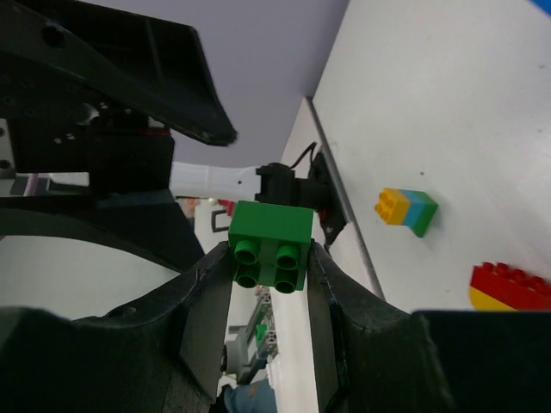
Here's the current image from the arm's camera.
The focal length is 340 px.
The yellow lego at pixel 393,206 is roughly 3.4 centimetres across.
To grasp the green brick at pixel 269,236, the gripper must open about 3.0 centimetres.
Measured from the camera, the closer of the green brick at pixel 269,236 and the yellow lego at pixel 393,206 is the green brick.
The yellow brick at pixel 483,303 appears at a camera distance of 28.4 centimetres.
